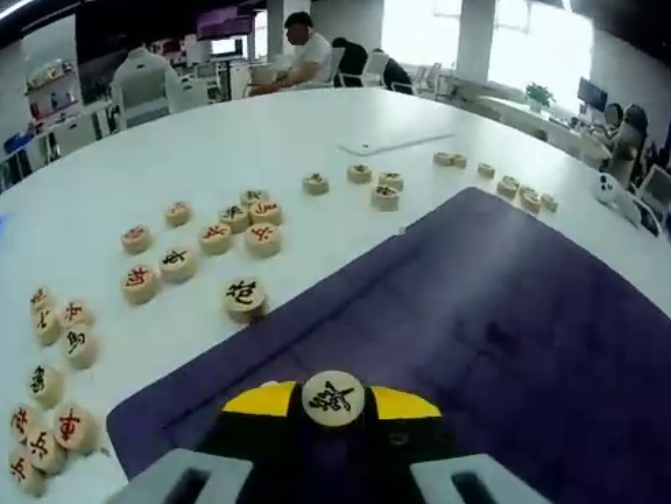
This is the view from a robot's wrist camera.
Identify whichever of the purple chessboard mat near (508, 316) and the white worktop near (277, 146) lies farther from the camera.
I'd go with the white worktop.
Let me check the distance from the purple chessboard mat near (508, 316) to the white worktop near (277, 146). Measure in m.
It comes to 0.346 m.
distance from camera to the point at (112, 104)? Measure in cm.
The point at (112, 104) sits about 168.2 cm away.
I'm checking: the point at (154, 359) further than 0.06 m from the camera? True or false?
true
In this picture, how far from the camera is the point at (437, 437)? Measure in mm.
The camera is 66 mm from the point at (437, 437).
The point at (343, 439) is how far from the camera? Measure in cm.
10.6 cm.
